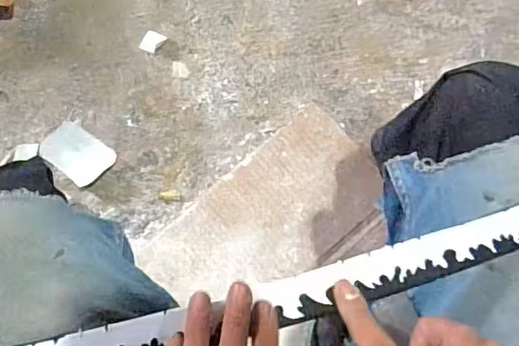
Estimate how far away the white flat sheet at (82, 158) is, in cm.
63.3
